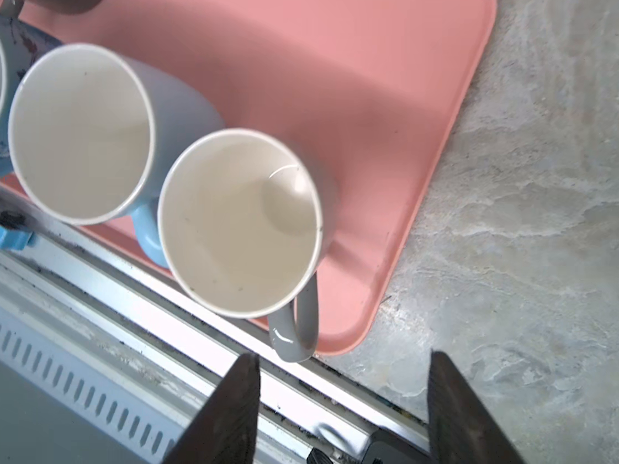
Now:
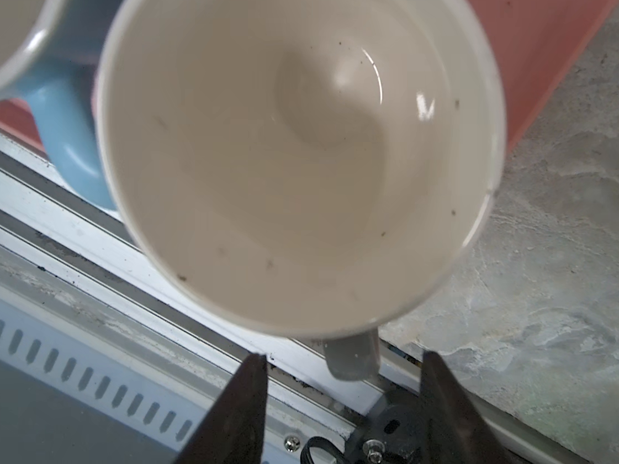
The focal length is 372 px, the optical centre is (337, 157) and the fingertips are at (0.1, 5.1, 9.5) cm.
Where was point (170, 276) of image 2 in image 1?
[196, 297]
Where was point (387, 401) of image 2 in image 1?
[371, 441]
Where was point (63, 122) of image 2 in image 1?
[145, 224]
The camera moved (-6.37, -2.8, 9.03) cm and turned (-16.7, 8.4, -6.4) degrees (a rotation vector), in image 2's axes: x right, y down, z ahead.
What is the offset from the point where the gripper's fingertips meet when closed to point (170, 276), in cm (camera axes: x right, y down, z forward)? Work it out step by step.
Match in image 1: (196, 297)
Lens distortion: small, but non-square pixels can throw off triangulation
Depth by eye ≈ 8.2 cm
Right of the camera ≈ -3.7 cm
Down from the camera ≈ 2.4 cm
Offset = (right, down, depth) - fingertips = (-3.7, 2.4, 8.2) - (0.1, 5.1, 9.5) = (-3.8, -2.7, -1.3) cm
Is that point where the fingertips would close? no
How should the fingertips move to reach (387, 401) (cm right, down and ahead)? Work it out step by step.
Match in image 1: (371, 441)
Lens distortion: small
Corrected for the turn = (371, 441) rotated by (16.7, -8.4, 6.4) degrees = (293, 297)
Shift in y = 297 - 401 = -104 px
Pixels from centre = 297 - 157 = 140 px
Depth = (focal length · move down - pixels from centre · move ahead) / shift = (372 · (-2.8) - 140 · 9.03) / (-104) = (-1041.6 - 1264.2) / (-104) = -2305.8 / (-104) = 22.2 cm
Right of the camera ≈ 3.0 cm
Down from the camera ≈ 13.6 cm
Offset = (right, down, depth) - fingertips = (3.0, 13.6, 22.2) - (0.1, 5.1, 9.5) = (2.9, 8.5, 12.7) cm
Is that point where the fingertips would close? no
